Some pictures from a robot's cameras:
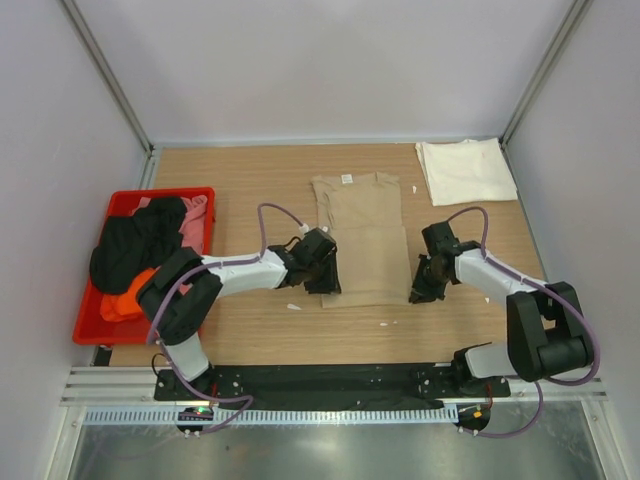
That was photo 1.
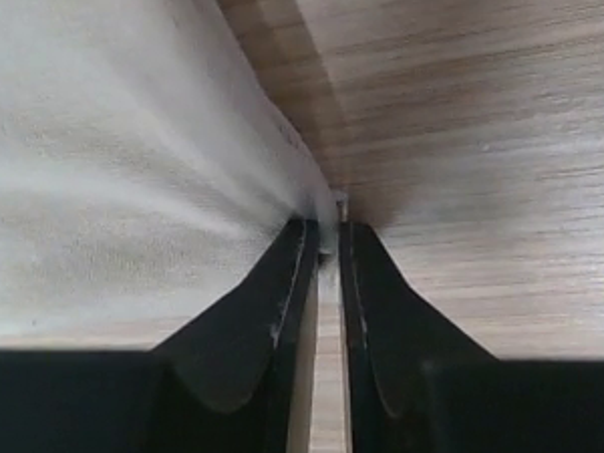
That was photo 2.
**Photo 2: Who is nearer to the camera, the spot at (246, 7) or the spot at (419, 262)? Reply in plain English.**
Of the spot at (246, 7) and the spot at (419, 262), the camera is closer to the spot at (246, 7).

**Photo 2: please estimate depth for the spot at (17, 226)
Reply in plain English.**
The distance from the camera to the spot at (17, 226) is 165 millimetres.

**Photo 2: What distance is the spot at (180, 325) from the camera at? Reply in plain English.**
Looking through the camera, the spot at (180, 325) is about 180 millimetres away.

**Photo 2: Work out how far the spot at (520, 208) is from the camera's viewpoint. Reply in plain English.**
Along the camera's viewing axis, the spot at (520, 208) is 135 millimetres out.

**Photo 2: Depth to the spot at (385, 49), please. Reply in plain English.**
The distance between the lens and the spot at (385, 49) is 118 millimetres.

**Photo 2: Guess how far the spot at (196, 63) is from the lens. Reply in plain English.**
The spot at (196, 63) lies at roughly 123 millimetres from the camera.

